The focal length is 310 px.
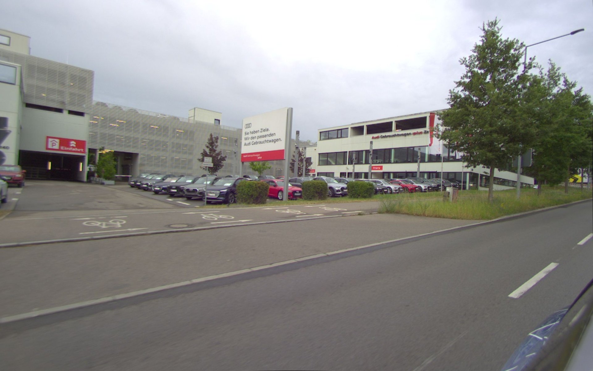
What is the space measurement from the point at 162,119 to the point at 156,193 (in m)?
35.8

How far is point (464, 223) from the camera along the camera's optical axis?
1181 cm

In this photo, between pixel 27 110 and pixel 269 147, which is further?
pixel 27 110

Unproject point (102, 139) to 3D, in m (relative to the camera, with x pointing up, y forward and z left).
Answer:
(6.71, 50.67, 31.37)

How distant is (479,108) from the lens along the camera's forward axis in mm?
15982

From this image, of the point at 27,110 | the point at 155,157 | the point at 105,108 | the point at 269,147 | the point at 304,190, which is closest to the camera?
the point at 304,190

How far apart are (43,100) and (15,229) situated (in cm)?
5089

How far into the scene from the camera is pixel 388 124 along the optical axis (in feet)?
191

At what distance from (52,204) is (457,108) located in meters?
22.0

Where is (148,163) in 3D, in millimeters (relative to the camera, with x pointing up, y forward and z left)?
(3240, 55318, 26008)

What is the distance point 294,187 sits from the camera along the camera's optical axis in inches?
893

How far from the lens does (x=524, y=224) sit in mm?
11873

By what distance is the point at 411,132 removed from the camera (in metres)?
51.3

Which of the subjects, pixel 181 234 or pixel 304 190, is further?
pixel 304 190

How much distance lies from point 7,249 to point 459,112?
20422mm

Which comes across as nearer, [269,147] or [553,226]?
[553,226]

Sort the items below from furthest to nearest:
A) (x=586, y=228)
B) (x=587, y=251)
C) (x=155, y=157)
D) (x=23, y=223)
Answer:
(x=155, y=157), (x=586, y=228), (x=23, y=223), (x=587, y=251)

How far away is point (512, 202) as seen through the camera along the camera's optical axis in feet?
59.0

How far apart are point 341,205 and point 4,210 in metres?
14.1

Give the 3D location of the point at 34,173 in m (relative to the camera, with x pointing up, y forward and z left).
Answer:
(1.63, 58.97, 49.71)

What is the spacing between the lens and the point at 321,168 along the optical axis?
65.0 metres

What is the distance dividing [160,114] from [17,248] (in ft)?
183

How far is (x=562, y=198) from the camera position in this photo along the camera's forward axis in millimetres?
25832
